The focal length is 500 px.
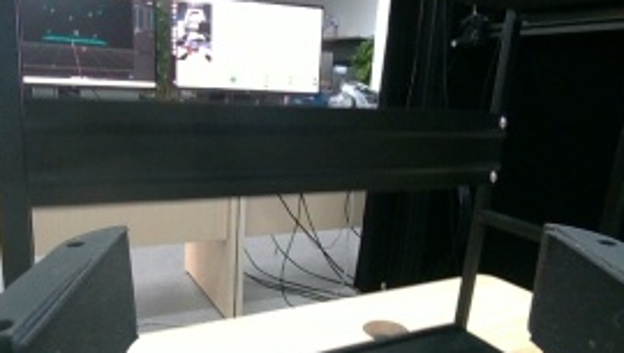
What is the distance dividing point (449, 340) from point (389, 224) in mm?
1185

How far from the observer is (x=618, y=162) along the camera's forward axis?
0.340 metres

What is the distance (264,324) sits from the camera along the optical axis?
445 mm

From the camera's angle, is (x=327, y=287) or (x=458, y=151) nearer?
(x=458, y=151)

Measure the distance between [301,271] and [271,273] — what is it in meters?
0.141

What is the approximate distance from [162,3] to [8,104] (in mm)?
1692

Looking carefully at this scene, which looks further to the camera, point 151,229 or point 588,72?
point 151,229

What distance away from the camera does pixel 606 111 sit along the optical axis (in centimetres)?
109.3

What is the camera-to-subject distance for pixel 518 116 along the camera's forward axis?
1.274 m

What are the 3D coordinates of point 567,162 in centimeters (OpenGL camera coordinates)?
(58.2, 2.9, -117.2)

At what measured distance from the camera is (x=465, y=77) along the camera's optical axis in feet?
4.422

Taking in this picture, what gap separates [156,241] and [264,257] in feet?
3.241

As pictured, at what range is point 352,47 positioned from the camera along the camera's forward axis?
5.254 meters

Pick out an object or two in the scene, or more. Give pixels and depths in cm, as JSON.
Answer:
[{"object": "rack post", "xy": [3, 109], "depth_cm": 21.6}]

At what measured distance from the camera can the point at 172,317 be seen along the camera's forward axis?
175.0 cm

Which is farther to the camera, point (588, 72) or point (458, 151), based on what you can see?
point (588, 72)

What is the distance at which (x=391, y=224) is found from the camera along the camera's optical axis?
159.0 centimetres

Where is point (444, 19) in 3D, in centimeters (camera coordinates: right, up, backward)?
(33.6, 39.6, -132.1)
